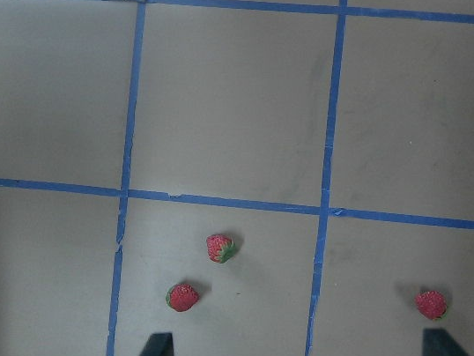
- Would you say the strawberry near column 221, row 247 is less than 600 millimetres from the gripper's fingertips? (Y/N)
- Y.
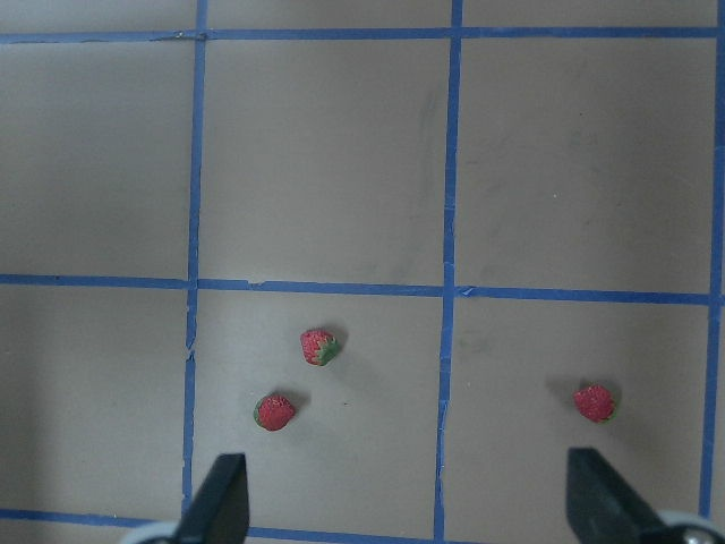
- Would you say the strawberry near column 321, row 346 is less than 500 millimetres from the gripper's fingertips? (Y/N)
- Y.
